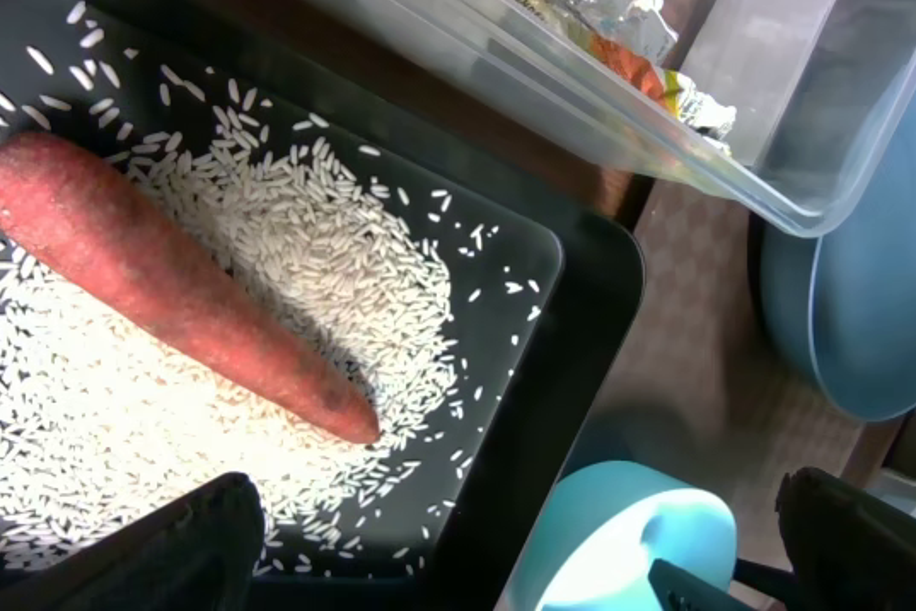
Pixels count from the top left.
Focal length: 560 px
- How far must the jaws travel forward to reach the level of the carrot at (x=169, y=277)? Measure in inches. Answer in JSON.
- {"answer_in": 2.3}
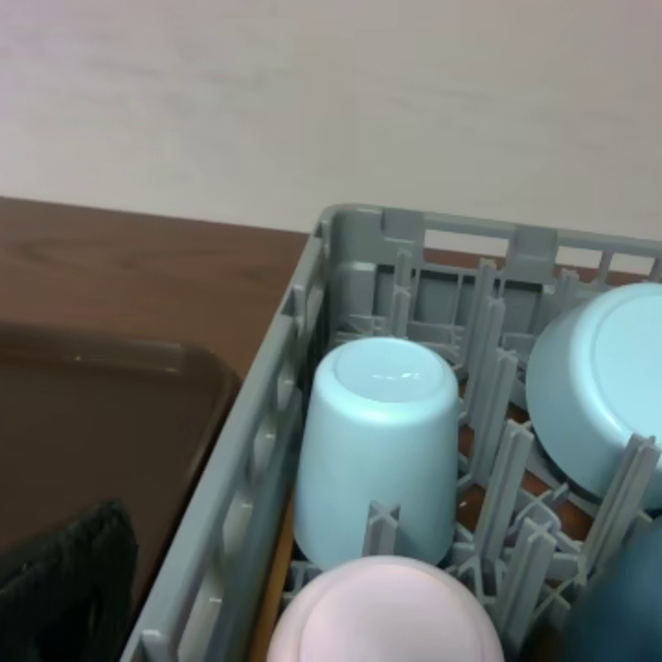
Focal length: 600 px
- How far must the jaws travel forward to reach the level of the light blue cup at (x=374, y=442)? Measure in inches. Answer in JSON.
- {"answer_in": 4.3}
